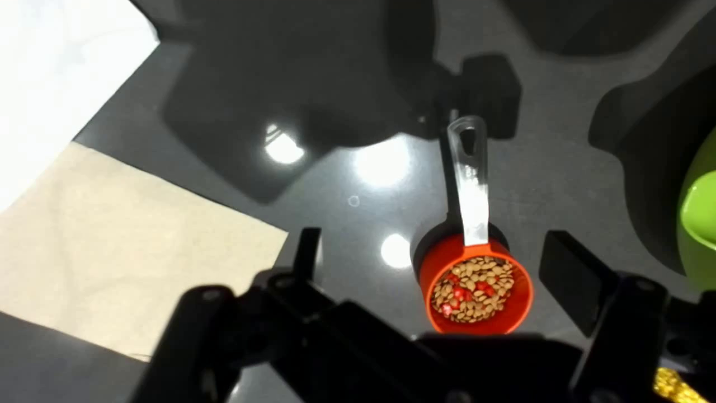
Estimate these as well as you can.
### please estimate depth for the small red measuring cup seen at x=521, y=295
24.7 centimeters

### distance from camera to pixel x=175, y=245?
25.6 centimeters

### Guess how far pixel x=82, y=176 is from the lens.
24.0 centimeters

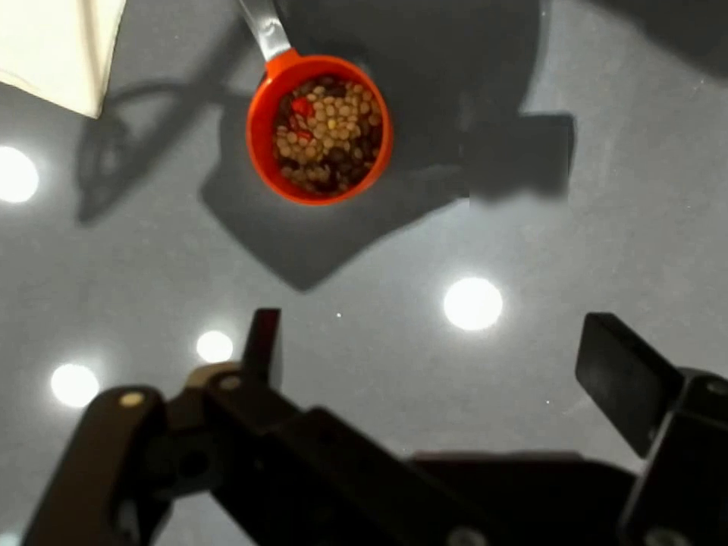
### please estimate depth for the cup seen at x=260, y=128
25.1 centimeters

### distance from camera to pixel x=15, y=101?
27.8 centimeters

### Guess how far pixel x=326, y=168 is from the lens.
26.0 centimeters

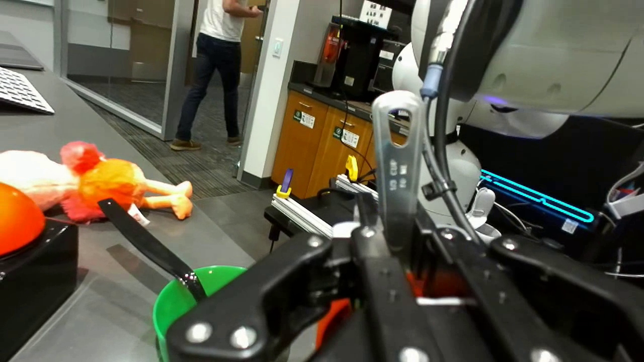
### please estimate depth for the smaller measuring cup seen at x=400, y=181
13.7 centimeters

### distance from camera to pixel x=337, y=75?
345.0 centimeters

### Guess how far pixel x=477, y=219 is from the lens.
92.1 centimeters

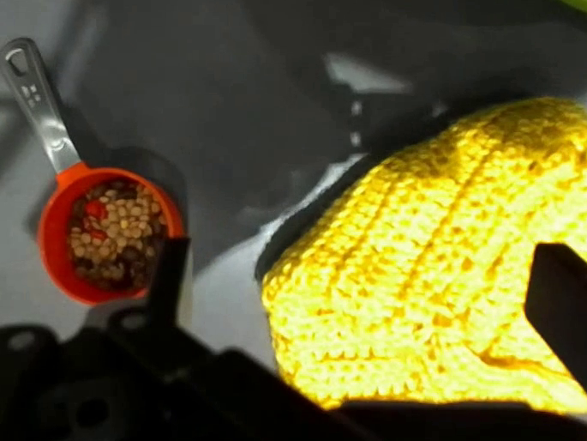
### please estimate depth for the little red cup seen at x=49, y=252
28.0 centimeters

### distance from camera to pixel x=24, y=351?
10.2 centimeters

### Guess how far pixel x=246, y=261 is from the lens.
32.6 centimeters

